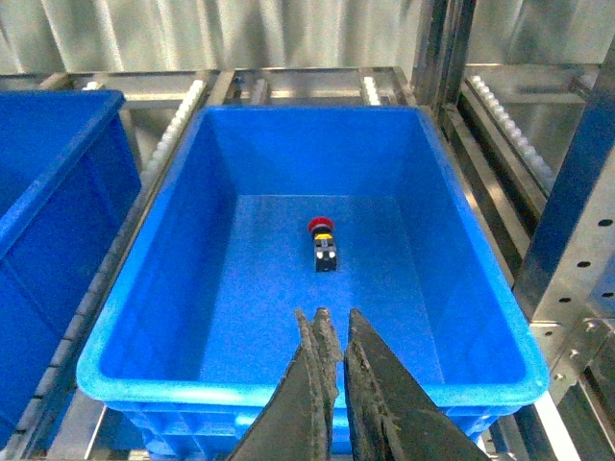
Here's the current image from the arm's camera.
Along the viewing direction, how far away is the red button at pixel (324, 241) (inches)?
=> 22.3 in
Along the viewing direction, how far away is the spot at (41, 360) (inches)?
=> 16.8 in
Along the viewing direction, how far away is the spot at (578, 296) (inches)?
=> 15.8 in
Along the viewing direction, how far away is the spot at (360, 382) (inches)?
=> 3.1 in
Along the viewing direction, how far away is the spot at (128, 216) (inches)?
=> 24.1 in
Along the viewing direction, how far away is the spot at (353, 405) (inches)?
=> 3.5 in
